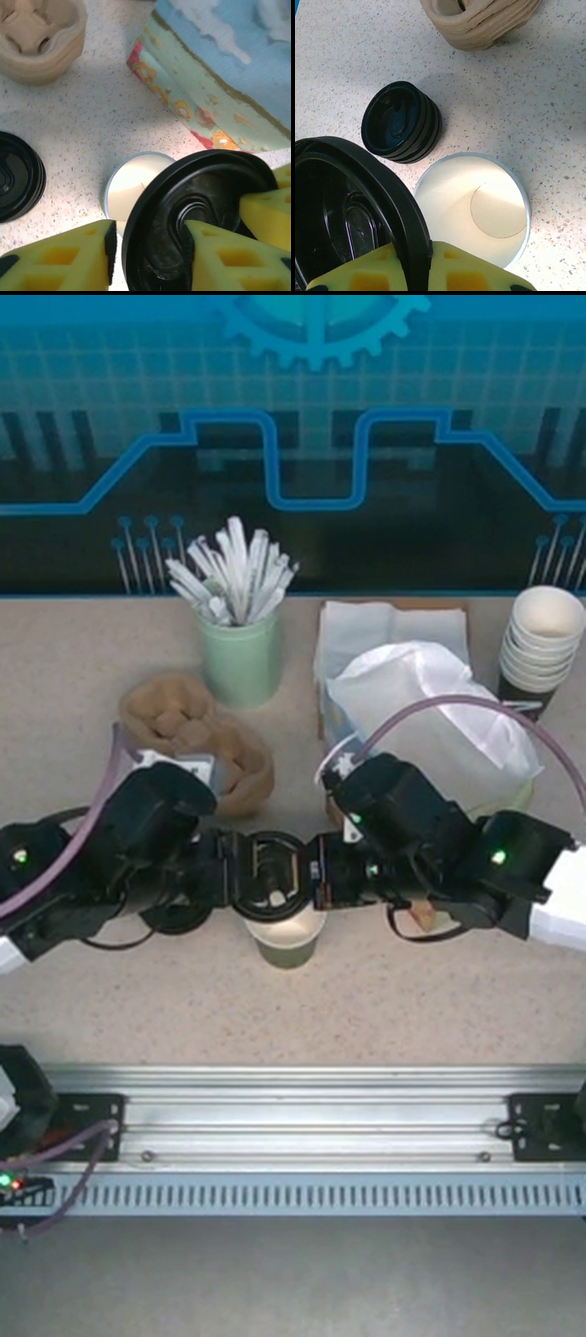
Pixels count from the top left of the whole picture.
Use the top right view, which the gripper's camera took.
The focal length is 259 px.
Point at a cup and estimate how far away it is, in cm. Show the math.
Position in the image: (401, 129)
Endpoints: (370, 102), (432, 149)
Size in pixels = sqrt((432 - 370)^2 + (149 - 102)^2) = 78 px
Real size ≈ 9.7 cm
Distance from the camera = focal length * real size / size in pixels = 259 * 9.7 / 78 = 32.2 cm
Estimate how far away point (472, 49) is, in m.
0.26
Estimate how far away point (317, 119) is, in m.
0.45
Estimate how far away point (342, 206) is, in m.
0.13
